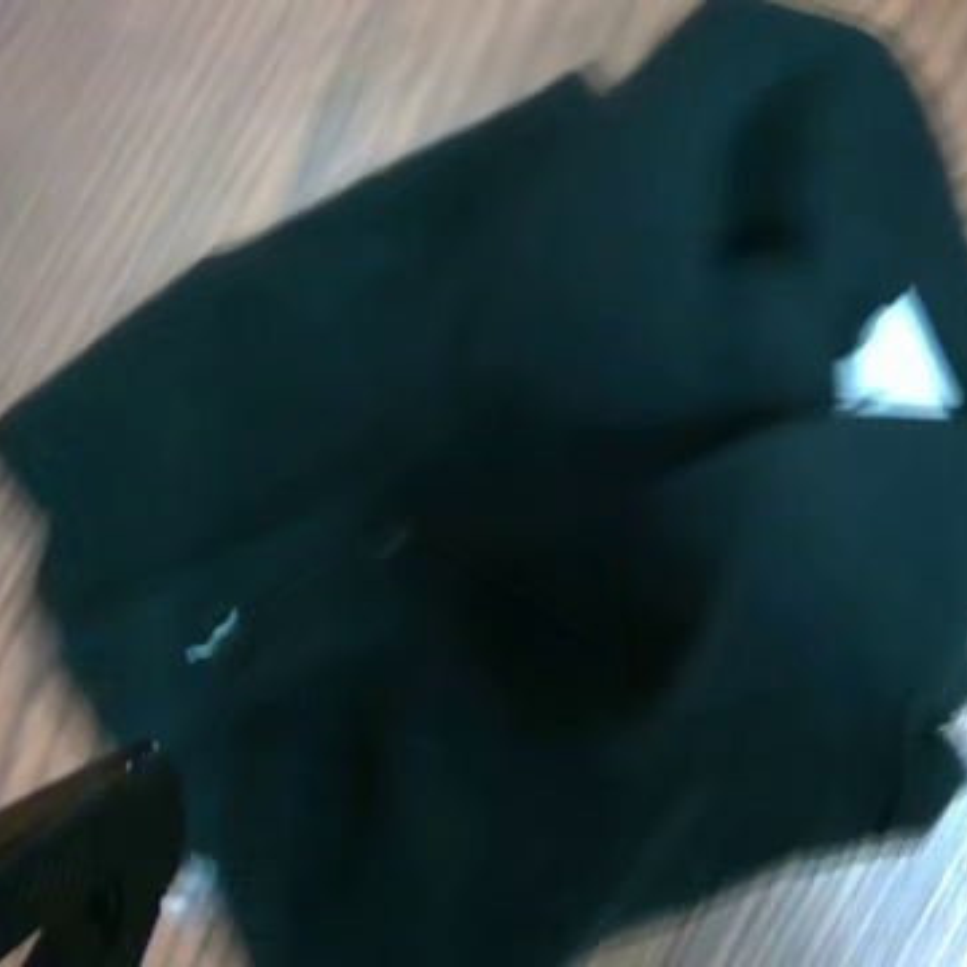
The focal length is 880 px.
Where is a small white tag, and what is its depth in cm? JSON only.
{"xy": [895, 380], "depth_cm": 23.9}
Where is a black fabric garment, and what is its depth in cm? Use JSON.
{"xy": [452, 455], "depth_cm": 23.6}
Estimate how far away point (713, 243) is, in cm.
23.5
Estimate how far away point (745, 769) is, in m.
0.234
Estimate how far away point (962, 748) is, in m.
0.238
